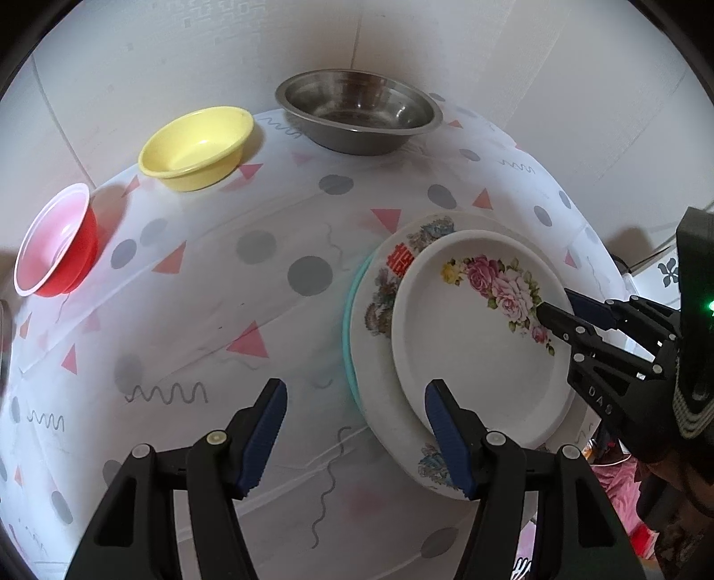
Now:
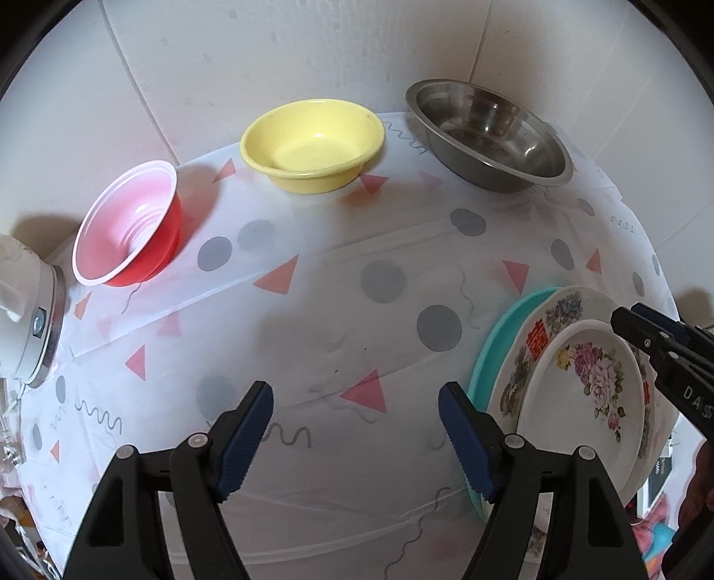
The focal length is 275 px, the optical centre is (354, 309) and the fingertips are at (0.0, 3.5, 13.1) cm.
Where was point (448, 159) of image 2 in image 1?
[318, 137]
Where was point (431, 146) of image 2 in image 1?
[304, 130]
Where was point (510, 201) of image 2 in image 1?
[382, 161]
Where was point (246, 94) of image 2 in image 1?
[145, 115]
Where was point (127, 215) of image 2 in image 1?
[55, 236]
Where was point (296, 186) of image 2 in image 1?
[183, 184]
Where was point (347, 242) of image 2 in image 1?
[225, 221]
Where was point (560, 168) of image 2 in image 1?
[429, 121]
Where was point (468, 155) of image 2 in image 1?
[333, 127]
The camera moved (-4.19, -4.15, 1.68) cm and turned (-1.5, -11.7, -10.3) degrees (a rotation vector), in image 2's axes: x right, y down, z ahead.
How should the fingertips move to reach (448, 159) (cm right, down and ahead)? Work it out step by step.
Match in image 1: (318, 137)
Lens distortion: too large to triangulate
Depth ≈ 20.0 cm
Right of the camera ≈ 8.0 cm
Down from the camera ≈ -12.8 cm
From the fingertips = (right, down, depth) - fingertips = (8.0, -12.8, 20.0) - (0.0, 3.5, 13.1) = (8.0, -16.3, 6.9) cm
Would closing now pinch that exact spot? no
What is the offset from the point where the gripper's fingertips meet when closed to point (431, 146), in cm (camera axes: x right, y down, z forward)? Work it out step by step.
Match in image 1: (304, 130)
Lens distortion: too large to triangulate
Depth ≈ 21.3 cm
Right of the camera ≈ 7.1 cm
Down from the camera ≈ -14.9 cm
From the fingertips = (right, down, depth) - fingertips = (7.1, -14.9, 21.3) - (0.0, 3.5, 13.1) = (7.1, -18.4, 8.2) cm
Would closing now pinch that exact spot? no
